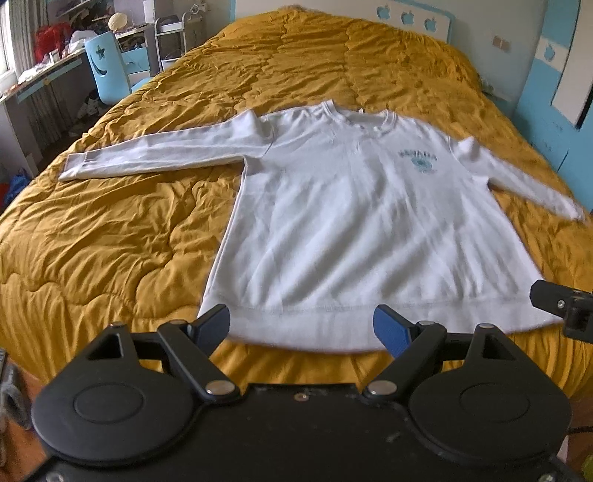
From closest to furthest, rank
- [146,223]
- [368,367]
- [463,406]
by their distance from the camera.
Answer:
[463,406] < [368,367] < [146,223]

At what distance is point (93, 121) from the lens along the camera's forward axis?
173.0cm

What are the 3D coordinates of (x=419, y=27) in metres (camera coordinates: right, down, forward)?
(0.786, -1.438, 1.282)

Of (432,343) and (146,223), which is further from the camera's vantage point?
(146,223)

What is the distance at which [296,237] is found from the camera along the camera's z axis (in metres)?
0.360

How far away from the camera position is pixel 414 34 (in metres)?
1.217

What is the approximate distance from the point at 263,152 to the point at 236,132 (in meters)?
0.099

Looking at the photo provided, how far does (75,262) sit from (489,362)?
42.6cm

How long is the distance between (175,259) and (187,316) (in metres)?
0.089

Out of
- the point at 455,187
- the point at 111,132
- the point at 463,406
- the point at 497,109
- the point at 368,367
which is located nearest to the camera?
the point at 463,406

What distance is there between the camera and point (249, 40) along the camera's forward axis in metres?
1.127

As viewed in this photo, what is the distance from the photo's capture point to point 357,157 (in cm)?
50.9

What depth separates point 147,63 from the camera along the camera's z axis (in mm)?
1307

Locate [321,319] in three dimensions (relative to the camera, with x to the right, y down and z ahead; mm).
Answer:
(20, 69, 253)

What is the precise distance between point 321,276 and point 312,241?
0.065m

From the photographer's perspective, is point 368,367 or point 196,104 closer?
point 368,367

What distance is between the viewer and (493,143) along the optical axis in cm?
66.8

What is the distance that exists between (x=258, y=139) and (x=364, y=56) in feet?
3.433

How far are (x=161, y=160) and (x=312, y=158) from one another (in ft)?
0.966

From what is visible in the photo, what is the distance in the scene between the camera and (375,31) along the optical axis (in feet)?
3.898

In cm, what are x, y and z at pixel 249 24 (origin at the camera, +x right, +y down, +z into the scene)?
(-28.4, -122.6, 116.7)

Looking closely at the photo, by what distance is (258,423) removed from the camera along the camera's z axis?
0.050 metres
